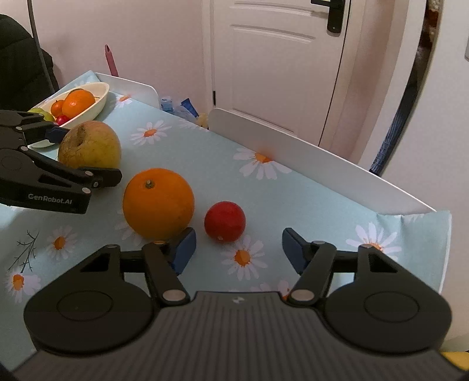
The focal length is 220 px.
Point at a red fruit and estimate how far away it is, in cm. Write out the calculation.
Position in the image: (225, 220)
Edge pixels: (204, 221), (245, 221)
Apparent span = 245 - 204 = 41 px
True span ≈ 3.1 cm
Depth = focal length × true span / apparent span = 220 × 3.1 / 41 = 16.6 cm
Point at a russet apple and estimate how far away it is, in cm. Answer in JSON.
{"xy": [91, 143], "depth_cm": 16.7}
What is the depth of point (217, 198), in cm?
19.8
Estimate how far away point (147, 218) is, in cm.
14.2
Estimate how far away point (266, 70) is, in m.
1.061
